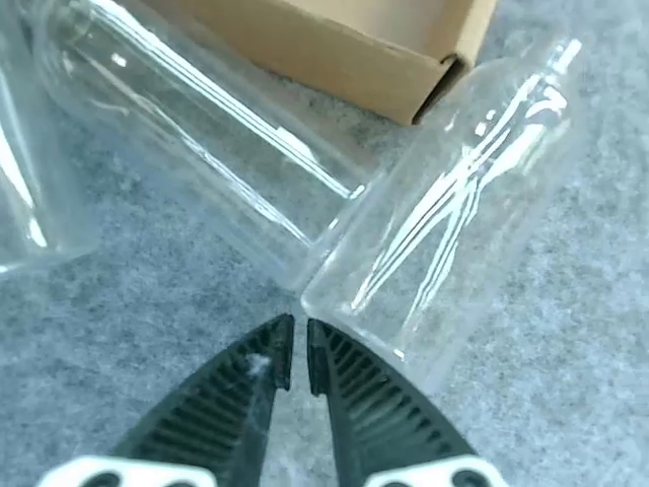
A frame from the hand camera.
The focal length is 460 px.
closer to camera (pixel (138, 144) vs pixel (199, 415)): pixel (199, 415)
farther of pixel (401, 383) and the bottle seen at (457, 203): the bottle seen at (457, 203)
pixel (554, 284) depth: 150mm
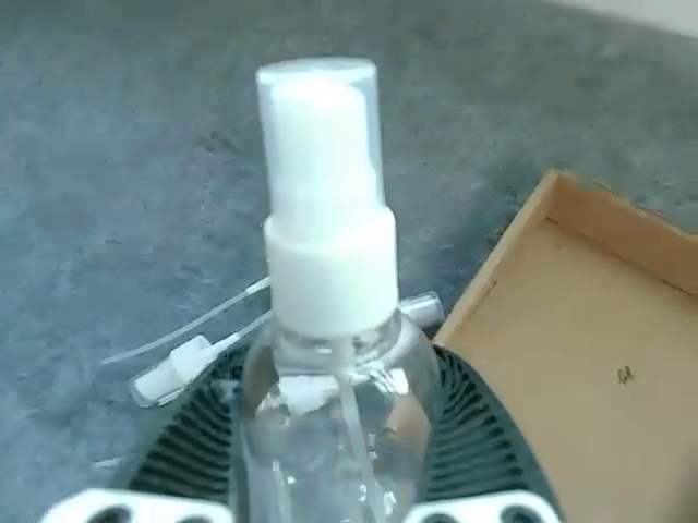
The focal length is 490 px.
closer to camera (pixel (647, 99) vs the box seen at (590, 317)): the box seen at (590, 317)
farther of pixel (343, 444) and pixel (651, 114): pixel (651, 114)
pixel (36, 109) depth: 346mm
